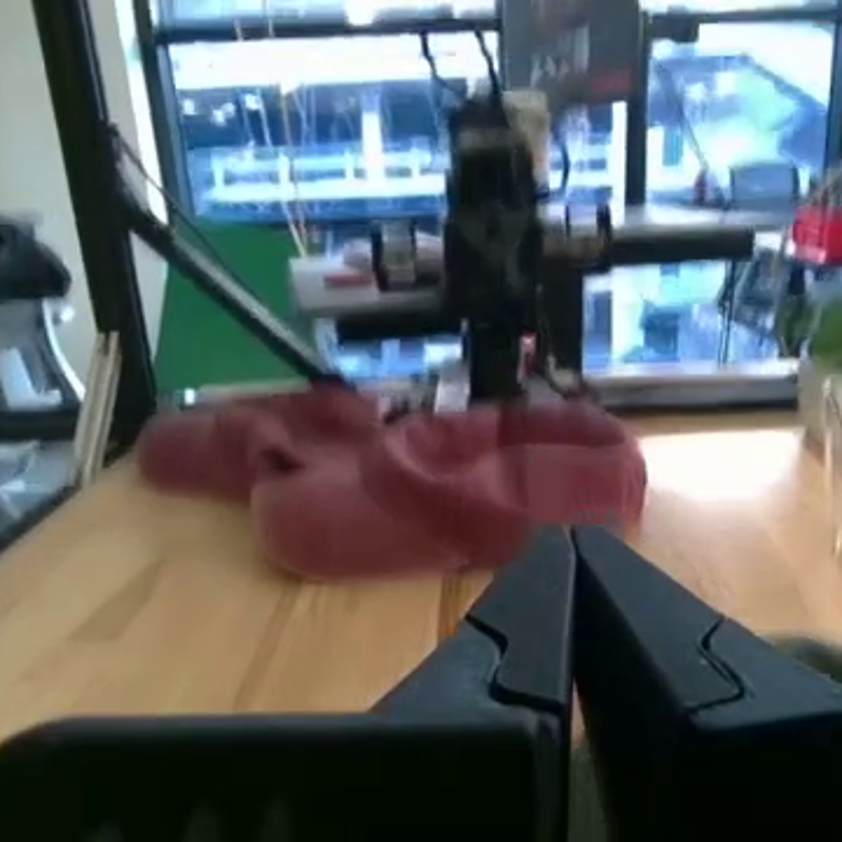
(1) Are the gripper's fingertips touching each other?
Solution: Yes, the two black fingertips meet at their tips.
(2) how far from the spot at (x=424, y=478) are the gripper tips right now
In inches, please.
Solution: About 15.6 inches
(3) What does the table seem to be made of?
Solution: The tabletop seems to be made of light-coloured wood.
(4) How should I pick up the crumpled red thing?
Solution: Pinch a raised fold and lift it slowly, keeping it clear of the other robot arm.
